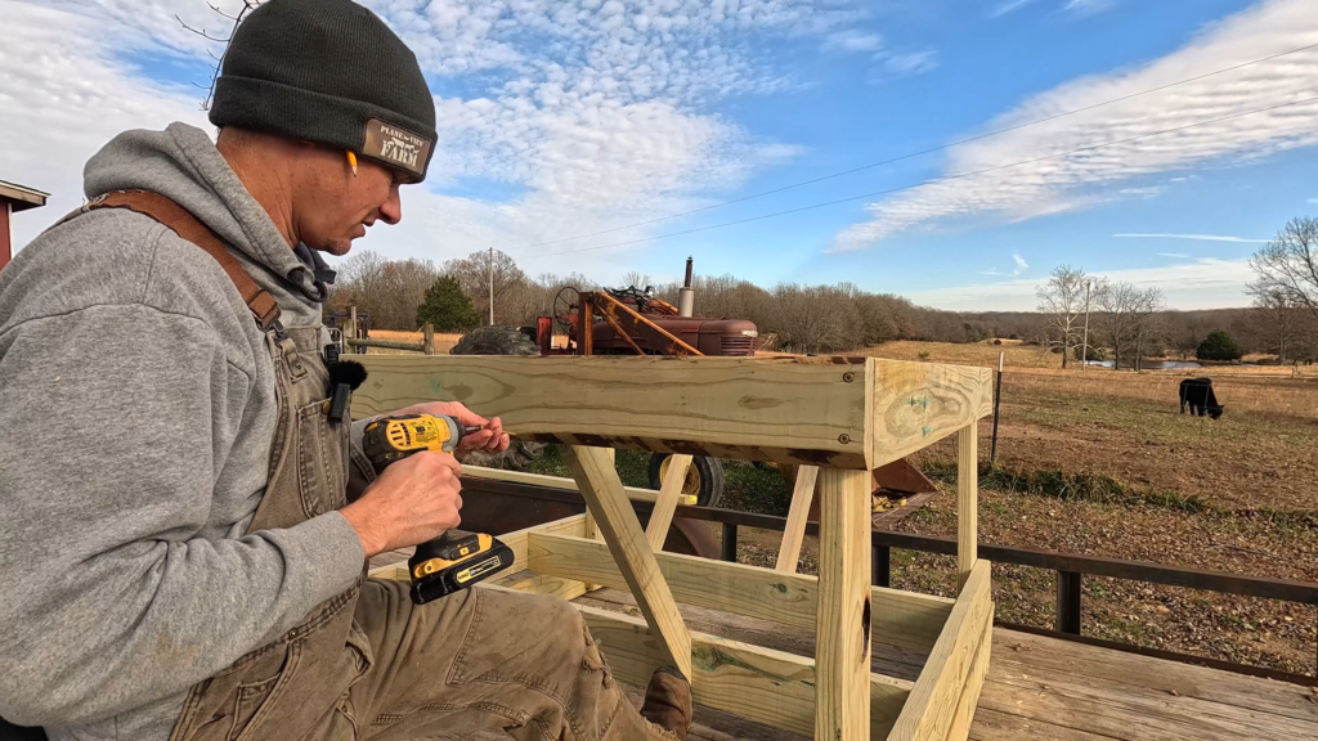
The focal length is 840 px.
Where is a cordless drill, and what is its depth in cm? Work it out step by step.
Location: (445, 548)
Endpoints: (402, 417), (464, 588)
Apparent size = √((464 - 402)² + (588 - 417)²) = 182 px
Physical size ≈ 21.7 cm
Depth = focal length · physical size / apparent size = 840 · 21.7 / 182 = 100.2 cm
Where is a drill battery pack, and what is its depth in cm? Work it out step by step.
Location: (454, 565)
Endpoints: (412, 579), (509, 547)
Apparent size = √((509 - 412)² + (579 - 547)²) = 102 px
Physical size ≈ 12.3 cm
Depth = focal length · physical size / apparent size = 840 · 12.3 / 102 = 101.3 cm
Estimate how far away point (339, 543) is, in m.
0.81
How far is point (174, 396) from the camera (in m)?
0.71
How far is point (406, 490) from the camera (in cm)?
88.4
